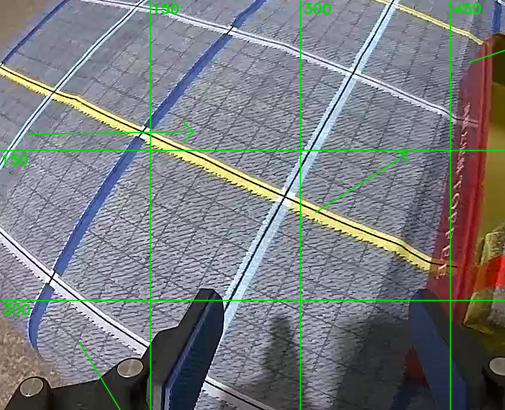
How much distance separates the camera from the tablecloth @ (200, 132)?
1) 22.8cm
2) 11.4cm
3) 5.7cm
1)
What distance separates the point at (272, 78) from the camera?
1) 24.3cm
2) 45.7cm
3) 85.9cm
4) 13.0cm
1)
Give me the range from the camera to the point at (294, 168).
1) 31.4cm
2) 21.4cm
2)
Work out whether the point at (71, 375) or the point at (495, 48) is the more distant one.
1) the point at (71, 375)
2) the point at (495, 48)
2)
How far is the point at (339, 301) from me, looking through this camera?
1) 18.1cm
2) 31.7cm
1)
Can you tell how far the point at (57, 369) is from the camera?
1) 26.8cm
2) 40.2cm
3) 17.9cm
3)
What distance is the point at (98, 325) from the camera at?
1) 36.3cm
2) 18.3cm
2)
